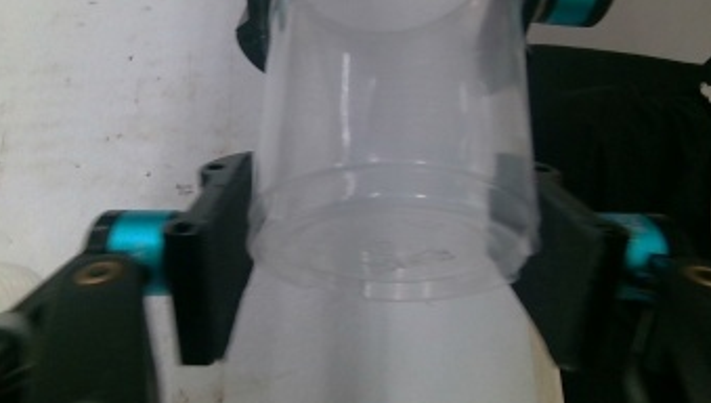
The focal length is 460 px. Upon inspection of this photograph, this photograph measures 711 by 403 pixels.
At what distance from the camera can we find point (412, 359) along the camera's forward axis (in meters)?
0.21

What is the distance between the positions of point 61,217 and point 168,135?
0.07 m

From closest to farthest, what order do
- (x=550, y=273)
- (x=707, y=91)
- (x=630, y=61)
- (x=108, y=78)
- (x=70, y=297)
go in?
(x=70, y=297) → (x=550, y=273) → (x=108, y=78) → (x=707, y=91) → (x=630, y=61)

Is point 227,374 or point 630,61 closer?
point 227,374

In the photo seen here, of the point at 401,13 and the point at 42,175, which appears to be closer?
the point at 401,13

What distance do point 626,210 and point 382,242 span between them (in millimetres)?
330

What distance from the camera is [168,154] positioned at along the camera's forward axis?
0.23m

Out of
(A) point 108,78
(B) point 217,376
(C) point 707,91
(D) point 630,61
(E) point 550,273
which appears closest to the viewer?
(E) point 550,273

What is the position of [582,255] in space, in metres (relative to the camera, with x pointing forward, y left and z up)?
(0.077, -0.037, -0.009)

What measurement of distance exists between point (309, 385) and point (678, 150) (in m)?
0.33

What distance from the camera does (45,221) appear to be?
0.22 m

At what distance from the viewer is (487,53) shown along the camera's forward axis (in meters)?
0.08

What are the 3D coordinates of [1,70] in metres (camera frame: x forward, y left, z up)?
(0.236, 0.195, 0.072)

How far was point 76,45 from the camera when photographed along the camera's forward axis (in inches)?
9.50

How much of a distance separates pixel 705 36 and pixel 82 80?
0.97m

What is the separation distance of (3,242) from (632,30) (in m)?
0.94

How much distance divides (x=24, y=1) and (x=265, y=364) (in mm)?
244

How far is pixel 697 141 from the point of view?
1.178 ft

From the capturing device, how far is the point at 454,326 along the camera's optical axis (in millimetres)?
214

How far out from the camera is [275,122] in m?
0.09

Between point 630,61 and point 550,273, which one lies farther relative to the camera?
point 630,61

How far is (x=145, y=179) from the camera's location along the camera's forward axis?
0.23 meters

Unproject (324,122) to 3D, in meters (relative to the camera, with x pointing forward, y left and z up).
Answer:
(0.080, 0.006, 0.014)
